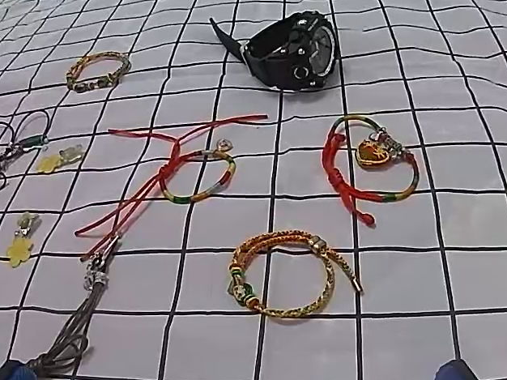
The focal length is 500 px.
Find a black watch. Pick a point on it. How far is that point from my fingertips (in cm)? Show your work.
Where the fingertips would meet: at (239, 377), depth ~ 12.9 cm
Black watch: at (297, 52), depth ~ 33.0 cm
Ahead = object depth - fingertip depth = 33.0 - 12.9 = 20.1 cm
Right of the fingertips ~ 4.3 cm
Down from the fingertips ~ -16.8 cm
Total distance = sqrt(ahead**2 + right**2 + down**2) = sqrt(20.1**2 + 4.3**2 + (-16.8)**2) = 26.5 cm
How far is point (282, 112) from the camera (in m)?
0.35
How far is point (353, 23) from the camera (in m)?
0.41
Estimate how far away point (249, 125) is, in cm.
34.1
